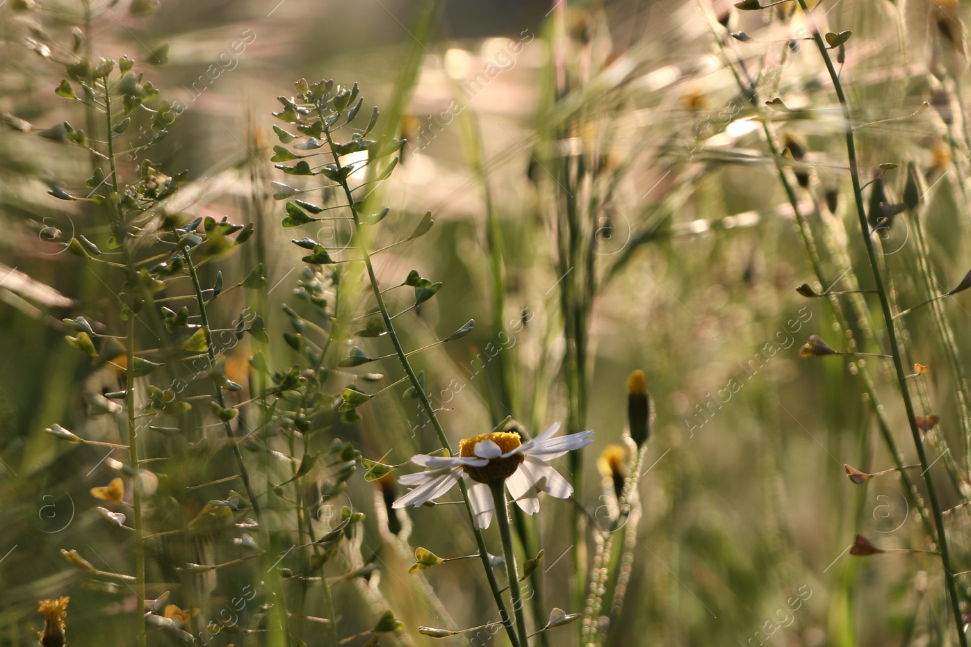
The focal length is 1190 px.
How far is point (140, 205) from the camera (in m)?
0.175
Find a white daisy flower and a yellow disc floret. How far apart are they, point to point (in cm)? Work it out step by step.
White daisy flower: at (497, 469), depth ~ 16.2 cm
Yellow disc floret: at (497, 463), depth ~ 16.2 cm
Offset across the image ~ 0.1 cm
Depth offset = 16.2 - 16.2 = 0.0 cm
Straight-line distance = sqrt(offset across the image**2 + depth offset**2) = sqrt(0.1**2 + 0.0**2) = 0.1 cm
